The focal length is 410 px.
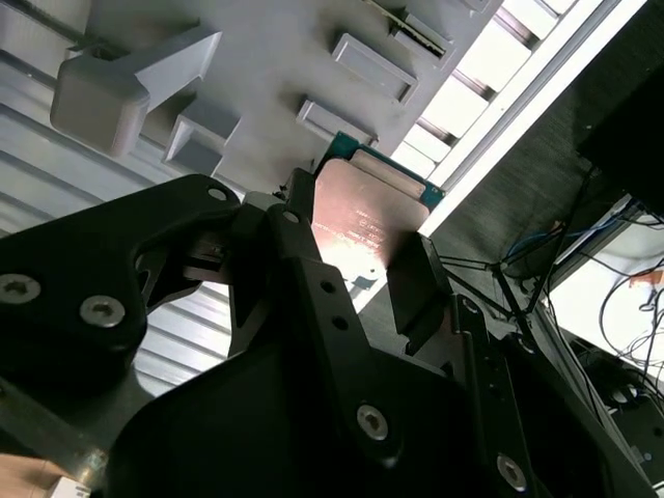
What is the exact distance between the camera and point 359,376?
0.07m

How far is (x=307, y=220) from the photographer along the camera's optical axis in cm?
11.3

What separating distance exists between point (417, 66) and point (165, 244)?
231 millimetres

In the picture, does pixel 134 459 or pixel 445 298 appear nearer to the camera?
pixel 134 459

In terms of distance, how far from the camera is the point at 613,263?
1208 millimetres

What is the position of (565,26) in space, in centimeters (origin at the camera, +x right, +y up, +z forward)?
(14.9, 14.0, 25.7)

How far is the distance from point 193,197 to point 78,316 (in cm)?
4.6

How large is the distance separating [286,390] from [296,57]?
0.25m

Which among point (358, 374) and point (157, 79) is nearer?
point (358, 374)

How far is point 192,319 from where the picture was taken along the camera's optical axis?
0.42 m

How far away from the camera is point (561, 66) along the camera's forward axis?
0.888 feet

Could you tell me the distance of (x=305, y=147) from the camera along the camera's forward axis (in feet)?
0.99

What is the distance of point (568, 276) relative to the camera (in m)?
1.24

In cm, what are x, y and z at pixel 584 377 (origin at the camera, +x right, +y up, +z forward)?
(63.3, -32.3, 101.4)

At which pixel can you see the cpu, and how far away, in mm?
(368, 218), 145 mm

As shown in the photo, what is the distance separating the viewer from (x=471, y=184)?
32.1 centimetres

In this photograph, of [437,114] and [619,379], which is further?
[619,379]

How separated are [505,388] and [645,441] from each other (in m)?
2.03
